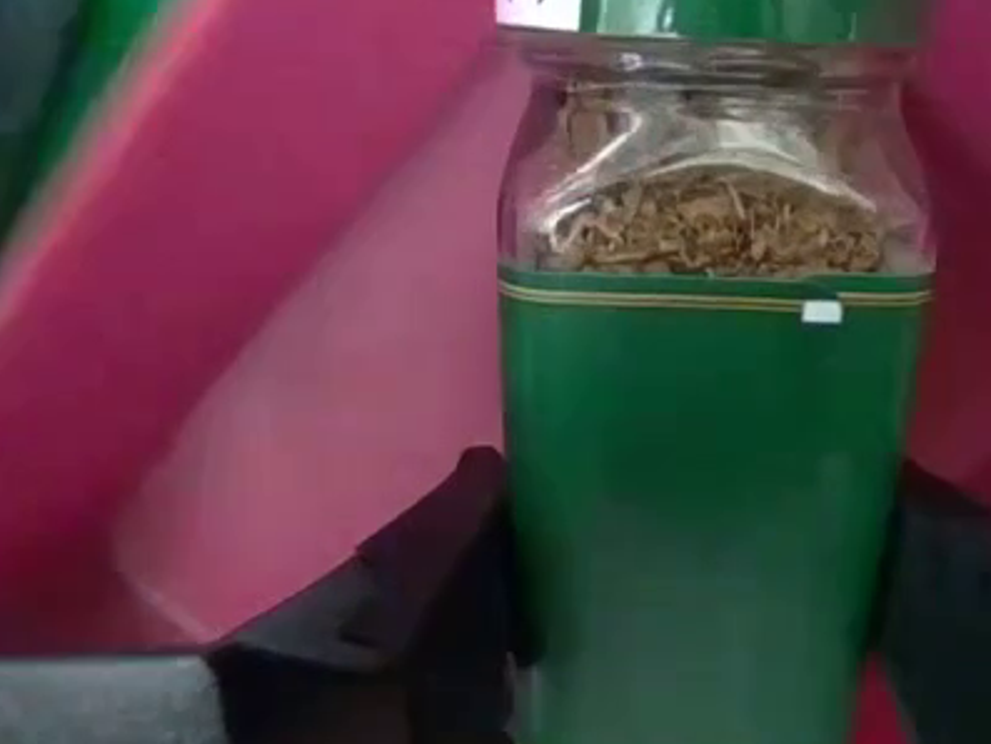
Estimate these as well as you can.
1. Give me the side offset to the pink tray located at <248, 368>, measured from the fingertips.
Left: 7.4 centimeters.
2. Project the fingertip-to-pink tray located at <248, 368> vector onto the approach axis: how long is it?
About 3.7 centimeters.
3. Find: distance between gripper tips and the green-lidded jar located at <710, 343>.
About 3.9 centimeters.
